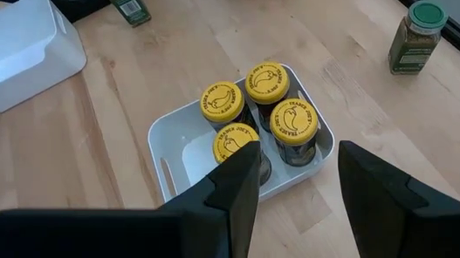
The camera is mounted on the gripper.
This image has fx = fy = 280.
the lid at [294, 114] grip opening: 4.7 centimeters
the lid at [294, 114] range from camera: 29.4 centimeters
the green-lidded spice jar at [419, 31] depth (from camera): 33.8 centimeters
Euclidean distance the lid at [294, 114] to the green-lidded spice jar at [419, 31]: 18.8 centimeters
